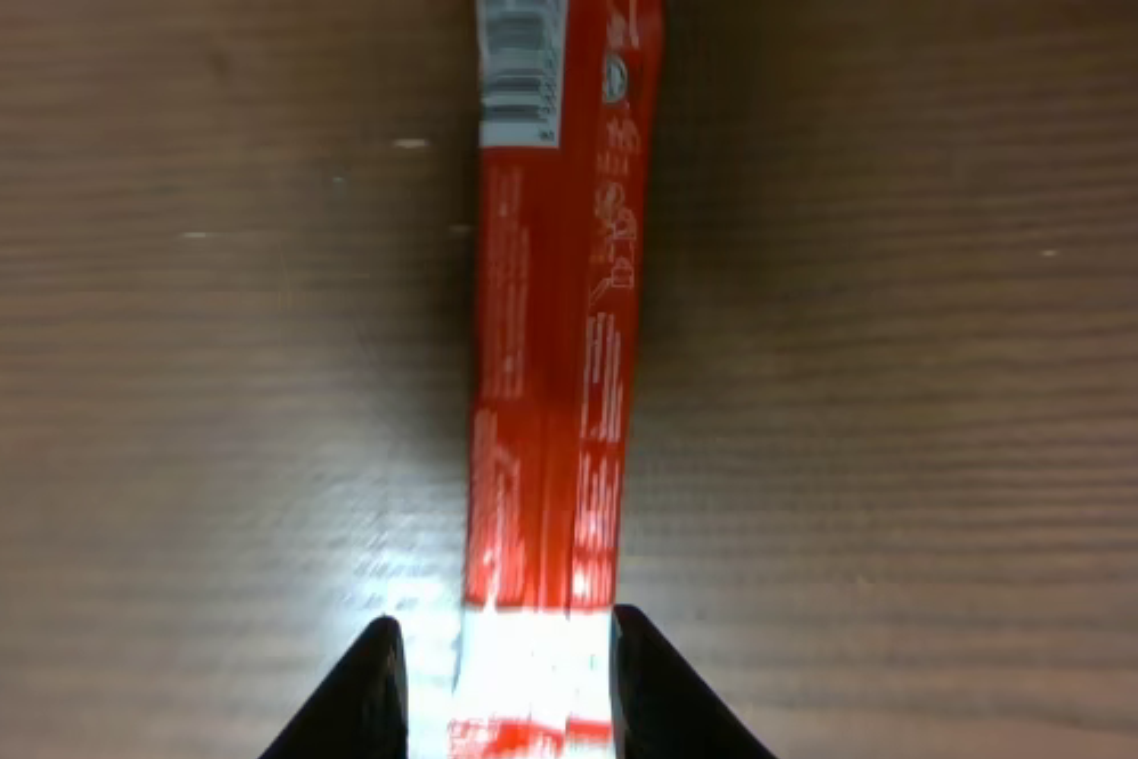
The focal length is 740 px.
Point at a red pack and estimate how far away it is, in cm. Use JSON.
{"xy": [571, 49], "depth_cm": 11.9}
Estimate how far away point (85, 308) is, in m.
0.14
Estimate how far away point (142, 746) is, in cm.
15.8
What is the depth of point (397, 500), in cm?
14.6
